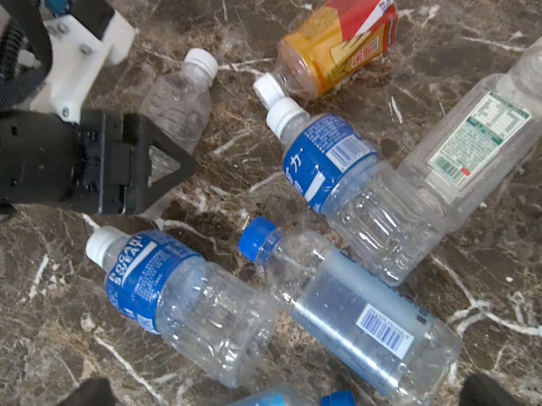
**Question:** Image question: is the Pocari Sweat bottle at [184, 301] up or down from the amber bottle at [335, 38]?
**Answer:** down

**Question:** In this wrist camera shot, should the amber bottle at [335, 38] be moved to the right or to the left to line up with the gripper?
**Answer:** left

**Question:** With a reach of 300 millimetres from the fingertips, would the gripper be able to touch the green-white label without moving the arm?
**Answer:** yes

